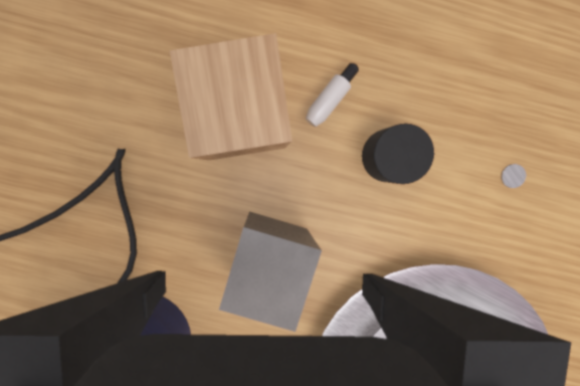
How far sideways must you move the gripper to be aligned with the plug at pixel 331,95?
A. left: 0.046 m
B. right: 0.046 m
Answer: B
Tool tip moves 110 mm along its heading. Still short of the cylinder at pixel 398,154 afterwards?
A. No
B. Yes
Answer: A
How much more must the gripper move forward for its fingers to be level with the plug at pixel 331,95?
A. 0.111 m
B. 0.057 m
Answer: B
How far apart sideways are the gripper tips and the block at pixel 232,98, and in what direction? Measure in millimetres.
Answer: Left: 17 mm
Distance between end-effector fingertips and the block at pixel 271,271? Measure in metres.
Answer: 0.010 m
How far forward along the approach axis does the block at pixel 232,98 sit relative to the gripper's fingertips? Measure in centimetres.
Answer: 1.3 cm
